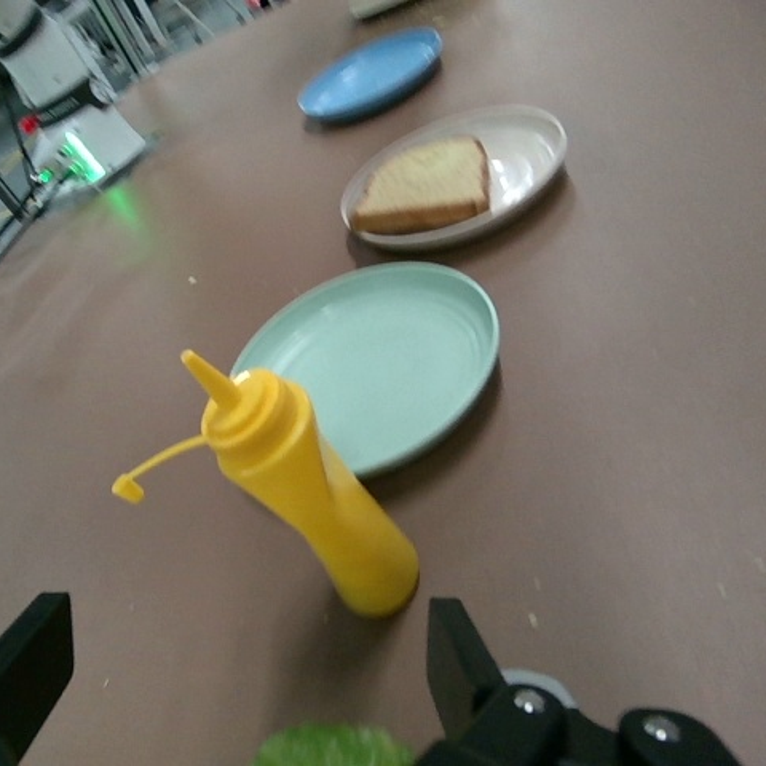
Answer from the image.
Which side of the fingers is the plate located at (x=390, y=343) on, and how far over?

right: 8.2 centimeters

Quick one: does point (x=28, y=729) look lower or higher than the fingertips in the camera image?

lower

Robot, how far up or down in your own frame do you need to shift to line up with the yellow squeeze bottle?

up: 3.9 centimeters

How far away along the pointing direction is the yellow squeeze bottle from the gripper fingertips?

about 6.6 centimeters

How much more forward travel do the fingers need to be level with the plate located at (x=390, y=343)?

about 29.2 centimeters

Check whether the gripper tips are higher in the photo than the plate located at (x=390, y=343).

no

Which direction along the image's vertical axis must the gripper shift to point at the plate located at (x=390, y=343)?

up

